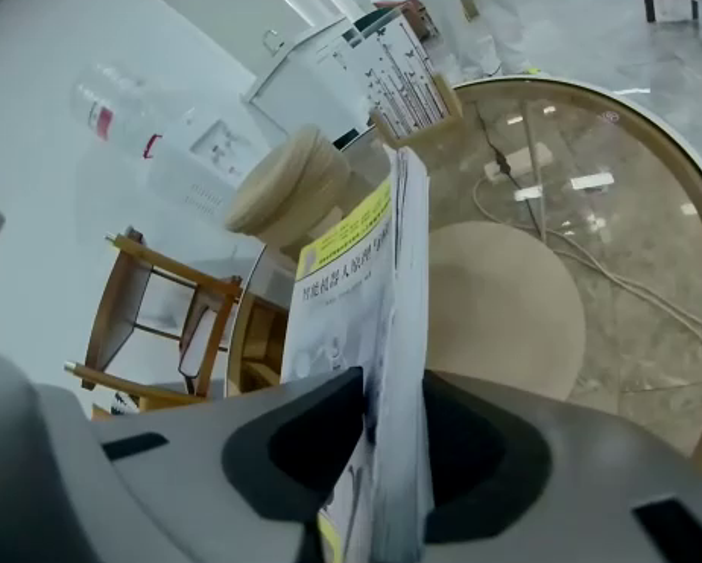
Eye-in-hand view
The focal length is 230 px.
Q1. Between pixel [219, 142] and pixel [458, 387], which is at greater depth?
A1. Pixel [219, 142]

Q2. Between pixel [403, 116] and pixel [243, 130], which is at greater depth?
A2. Pixel [243, 130]

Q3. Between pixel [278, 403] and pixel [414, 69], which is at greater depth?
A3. Pixel [414, 69]

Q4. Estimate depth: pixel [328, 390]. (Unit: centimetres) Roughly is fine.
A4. 9 centimeters

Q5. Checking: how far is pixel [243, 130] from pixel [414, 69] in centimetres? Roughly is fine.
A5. 138 centimeters

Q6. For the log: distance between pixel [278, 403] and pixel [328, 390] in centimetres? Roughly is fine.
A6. 2 centimeters

